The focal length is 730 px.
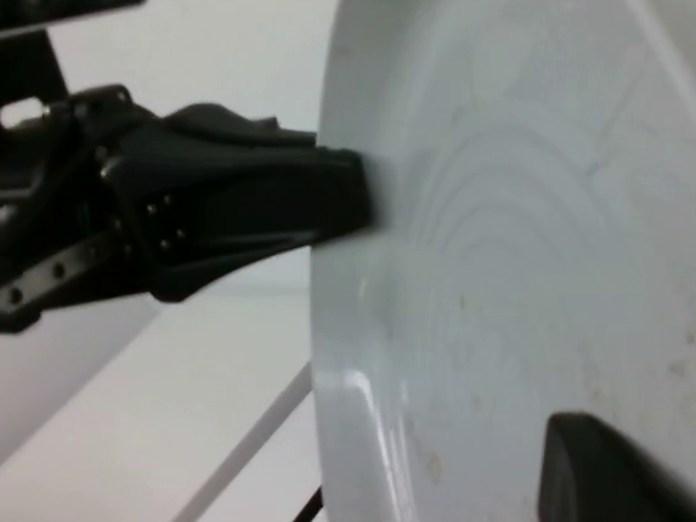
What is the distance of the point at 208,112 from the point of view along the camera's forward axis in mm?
229

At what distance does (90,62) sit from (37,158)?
61.9 centimetres

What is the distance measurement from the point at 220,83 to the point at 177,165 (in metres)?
0.515

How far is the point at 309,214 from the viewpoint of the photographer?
0.224 metres

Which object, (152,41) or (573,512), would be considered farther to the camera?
(152,41)

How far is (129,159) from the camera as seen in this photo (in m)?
0.213

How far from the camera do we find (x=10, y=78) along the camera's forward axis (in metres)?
0.213

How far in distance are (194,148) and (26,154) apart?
0.047 meters

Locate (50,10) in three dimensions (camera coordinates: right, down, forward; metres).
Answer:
(-0.087, -0.074, 0.216)

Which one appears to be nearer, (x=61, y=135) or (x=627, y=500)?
(x=627, y=500)

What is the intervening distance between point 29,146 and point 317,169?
0.270 ft

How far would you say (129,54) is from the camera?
29.03 inches

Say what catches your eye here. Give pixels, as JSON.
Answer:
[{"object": "plate", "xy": [548, 206]}]

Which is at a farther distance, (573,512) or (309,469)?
(309,469)

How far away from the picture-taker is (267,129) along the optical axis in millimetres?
232

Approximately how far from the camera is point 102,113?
0.219 metres

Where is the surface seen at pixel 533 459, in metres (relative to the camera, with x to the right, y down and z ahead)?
(0.041, 0.044, 0.163)

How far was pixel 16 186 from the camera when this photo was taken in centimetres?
20.5
